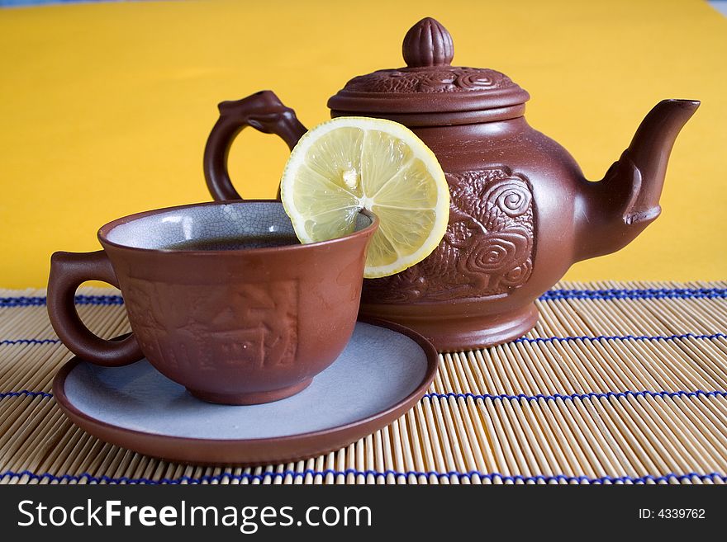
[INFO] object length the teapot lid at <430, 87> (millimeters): 74
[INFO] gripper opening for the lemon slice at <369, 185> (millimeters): 62
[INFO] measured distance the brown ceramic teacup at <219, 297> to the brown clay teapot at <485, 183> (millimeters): 130
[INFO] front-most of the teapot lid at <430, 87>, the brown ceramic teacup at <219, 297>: brown ceramic teacup
